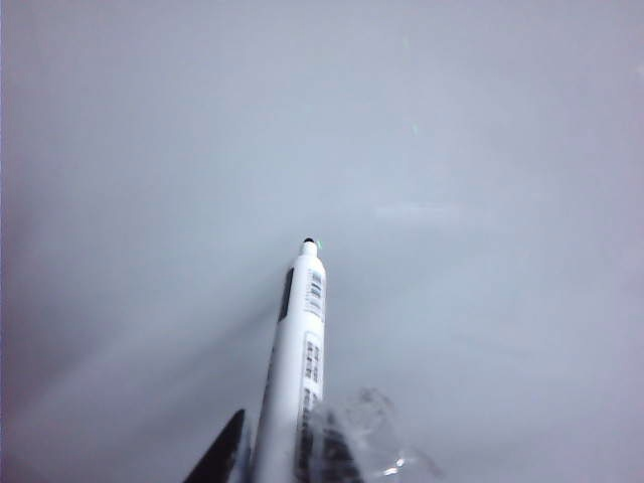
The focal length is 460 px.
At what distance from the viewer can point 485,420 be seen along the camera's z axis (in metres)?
0.21

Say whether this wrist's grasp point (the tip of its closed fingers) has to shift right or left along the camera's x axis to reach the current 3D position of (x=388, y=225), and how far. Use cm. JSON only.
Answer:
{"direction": "right", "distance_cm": 3.6}

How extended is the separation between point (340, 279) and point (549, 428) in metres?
0.11

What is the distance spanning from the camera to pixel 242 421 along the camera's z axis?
0.09m

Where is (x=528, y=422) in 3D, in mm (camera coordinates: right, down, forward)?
(87, 79, 199)

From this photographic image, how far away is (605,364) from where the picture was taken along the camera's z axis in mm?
180

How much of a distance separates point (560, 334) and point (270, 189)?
143 millimetres

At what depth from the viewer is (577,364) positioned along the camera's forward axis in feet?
0.60

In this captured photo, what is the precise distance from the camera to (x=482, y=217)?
0.620 feet

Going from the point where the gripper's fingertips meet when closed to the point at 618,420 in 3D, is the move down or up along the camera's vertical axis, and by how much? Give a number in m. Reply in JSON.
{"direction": "down", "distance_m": 0.034}

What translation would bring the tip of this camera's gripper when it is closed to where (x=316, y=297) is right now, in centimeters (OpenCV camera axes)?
(0.5, -1.8, 5.3)

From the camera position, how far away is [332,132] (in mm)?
207

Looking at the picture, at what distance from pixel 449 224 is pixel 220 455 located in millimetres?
140

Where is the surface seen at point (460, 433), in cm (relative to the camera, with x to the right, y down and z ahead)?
(6.3, 9.1, 21.7)

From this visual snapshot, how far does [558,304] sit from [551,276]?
1.2cm

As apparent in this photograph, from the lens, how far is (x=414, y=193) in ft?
0.65

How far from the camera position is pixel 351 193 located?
0.688 ft

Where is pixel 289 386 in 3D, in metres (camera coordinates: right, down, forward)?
(-0.010, 0.037, 0.114)

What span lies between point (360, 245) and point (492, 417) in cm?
9.7

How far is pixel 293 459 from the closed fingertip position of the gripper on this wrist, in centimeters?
0.8

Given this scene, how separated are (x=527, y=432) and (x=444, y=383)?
3.9 cm

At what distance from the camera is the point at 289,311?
0.458 feet
